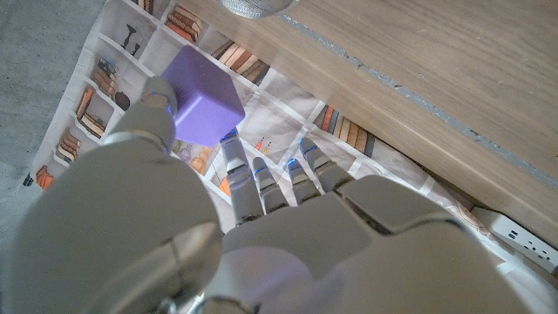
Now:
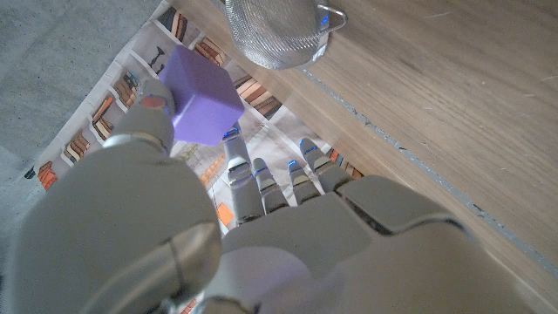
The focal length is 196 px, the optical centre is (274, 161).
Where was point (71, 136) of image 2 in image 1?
[60, 136]
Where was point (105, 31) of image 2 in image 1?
[65, 15]
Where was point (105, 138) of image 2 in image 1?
[96, 134]
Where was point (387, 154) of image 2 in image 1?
[382, 97]
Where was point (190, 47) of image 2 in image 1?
[163, 19]
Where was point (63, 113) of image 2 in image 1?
[44, 114]
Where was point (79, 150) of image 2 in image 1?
[71, 149]
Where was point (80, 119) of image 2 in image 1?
[64, 117]
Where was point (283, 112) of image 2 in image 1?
[272, 75]
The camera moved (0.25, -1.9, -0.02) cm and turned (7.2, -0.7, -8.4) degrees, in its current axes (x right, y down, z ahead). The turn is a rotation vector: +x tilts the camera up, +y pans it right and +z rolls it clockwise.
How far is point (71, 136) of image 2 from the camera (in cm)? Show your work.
Same point in image 1: (60, 136)
Lens distortion: small
Corrected for the turn = (60, 136) rotated by (-7.2, 0.7, 8.4) degrees = (73, 131)
Disparity in y = 131 − 136 = -5 px, too small to triangulate
Depth ≈ 77.4 cm
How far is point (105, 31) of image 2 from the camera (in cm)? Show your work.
Same point in image 1: (65, 15)
Lens distortion: small, but non-square pixels can throw off triangulation
Depth ≈ 70.0 cm
